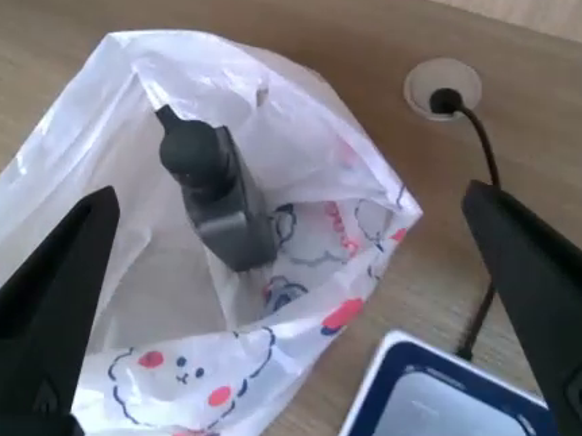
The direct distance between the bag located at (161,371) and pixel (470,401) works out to 15.6 centimeters.
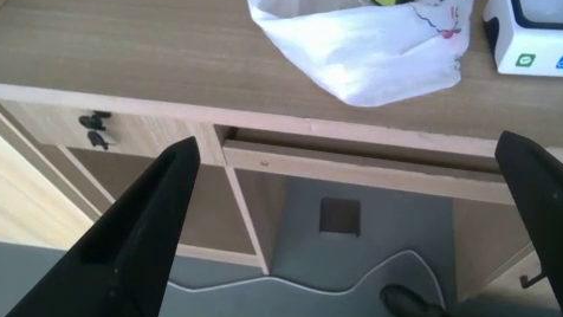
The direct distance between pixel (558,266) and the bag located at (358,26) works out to 31.5 centimeters.
